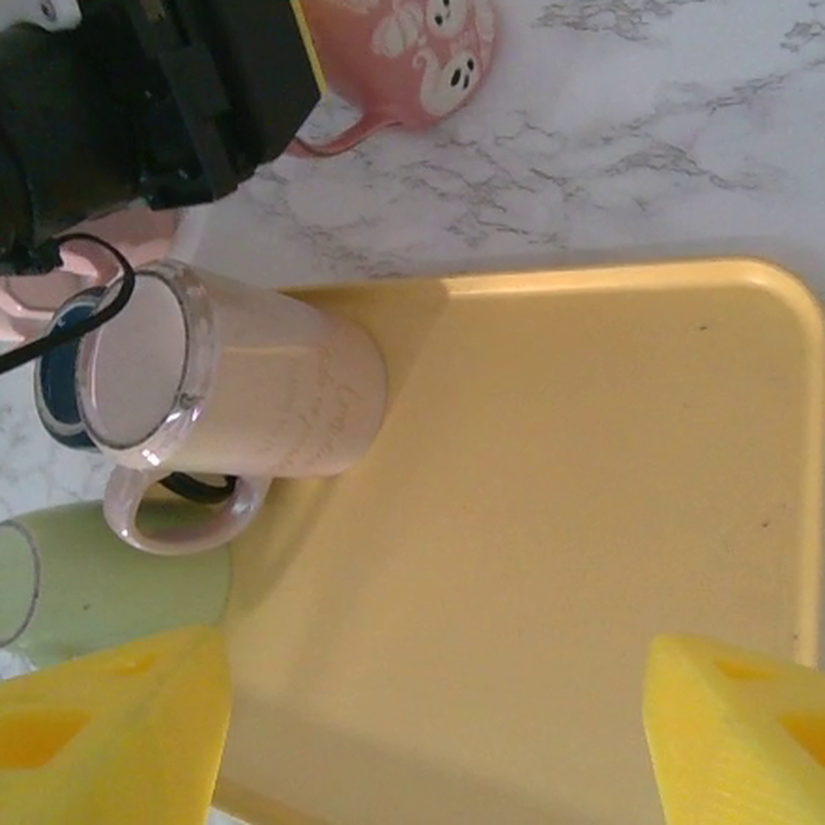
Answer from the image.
Query: teleop check: sideways distance from claw to the green mug at 79,582? (Unit: centimetres) A rough figure will do. Spell it out.
Result: left: sixteen centimetres
Query: How much left-right adjustment before the fingers are lined up with the pale pink mug at 236,386? (Unit: centimetres) A rough figure will do. Spell it out.
Result: left: eight centimetres
Query: Should the end effector go left or right so it's aligned with the yellow tray at 620,491?
Result: right
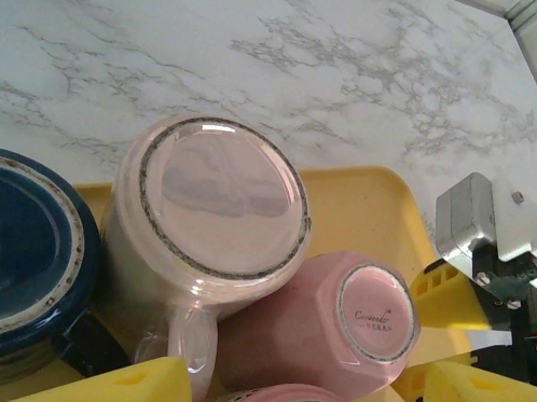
Query: teleop check: sideways distance from claw to the larger pale pink mug at 215,204? (Unit: centimetres) A rough figure will do. Spell it out.
Result: left: four centimetres
Query: How much left-right adjustment before the fingers are lined up with the dark blue mug at 15,263? (Unit: centimetres) A rough figure will do. Spell it out.
Result: left: eleven centimetres
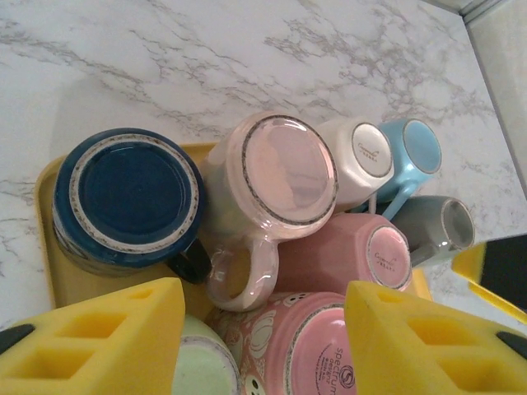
Query: teleop check: sideways distance from claw to the dark blue mug at 128,197? (Unit: centimetres) A rough figure will do. Spell it out.
Result: left: eight centimetres
Query: How much left-right adjustment before the fingers are lined up with the grey mug at 440,230? (Unit: centimetres) A rough figure will do. Spell it out.
Result: right: sixteen centimetres
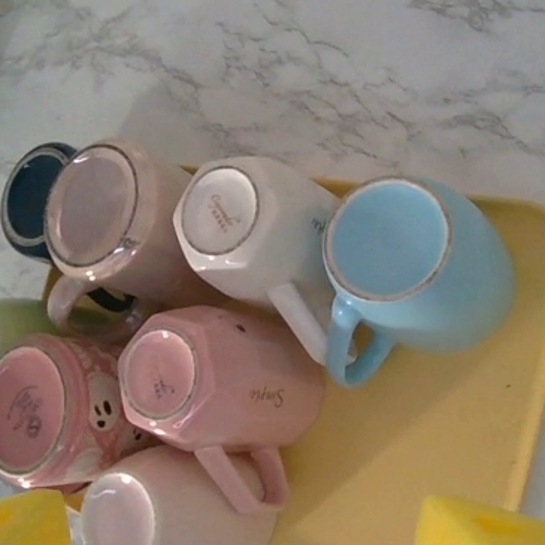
Query: teleop check: sideways distance from claw to the dark blue mug at 27,191? (Unit: centimetres) A rough figure will do. Spell it out.
Result: left: fifteen centimetres
Query: How much left-right adjustment before the fingers are lined up with the light blue mug at 417,269? (Unit: centimetres) A rough figure will do. Spell it out.
Result: right: seven centimetres
